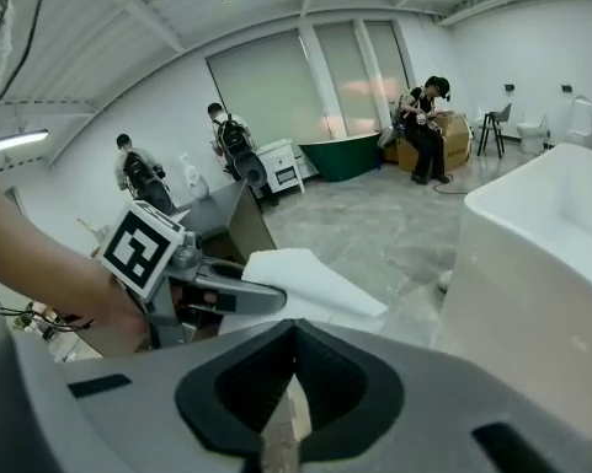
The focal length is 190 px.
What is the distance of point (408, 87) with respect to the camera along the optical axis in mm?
2621

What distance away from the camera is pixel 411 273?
95.9cm

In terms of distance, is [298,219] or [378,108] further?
[378,108]

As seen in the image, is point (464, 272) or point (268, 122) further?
point (268, 122)

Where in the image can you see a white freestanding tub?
[574, 277]

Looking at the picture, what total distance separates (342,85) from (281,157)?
1767 mm

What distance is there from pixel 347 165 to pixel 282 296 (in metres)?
2.65

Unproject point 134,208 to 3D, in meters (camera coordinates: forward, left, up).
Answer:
(0.135, 0.145, 0.024)

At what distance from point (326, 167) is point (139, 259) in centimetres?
270.5

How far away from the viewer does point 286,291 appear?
0.21 m

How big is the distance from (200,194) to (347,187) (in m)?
2.09

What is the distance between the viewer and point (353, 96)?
2.66 metres

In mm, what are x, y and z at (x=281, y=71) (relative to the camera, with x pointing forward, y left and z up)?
(2361, 232, 2649)

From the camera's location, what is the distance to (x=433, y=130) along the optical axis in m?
1.56

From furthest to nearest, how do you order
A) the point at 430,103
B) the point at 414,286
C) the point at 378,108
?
the point at 378,108, the point at 430,103, the point at 414,286

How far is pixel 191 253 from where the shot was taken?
178mm

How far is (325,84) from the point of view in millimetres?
2422

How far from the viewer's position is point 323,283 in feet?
0.66
